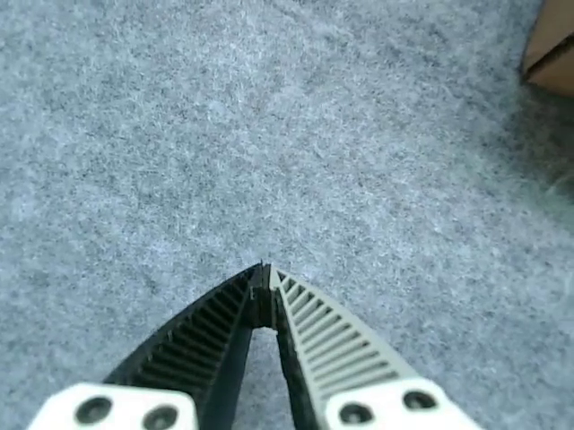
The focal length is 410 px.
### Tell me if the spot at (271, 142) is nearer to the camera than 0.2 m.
Yep.

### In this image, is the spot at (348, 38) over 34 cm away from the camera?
Nope.

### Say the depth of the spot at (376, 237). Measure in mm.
138 mm.

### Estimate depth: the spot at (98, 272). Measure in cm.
13.1 cm.

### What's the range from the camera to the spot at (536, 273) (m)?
0.141 m.

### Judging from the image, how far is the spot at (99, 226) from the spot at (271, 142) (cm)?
6.3 cm.

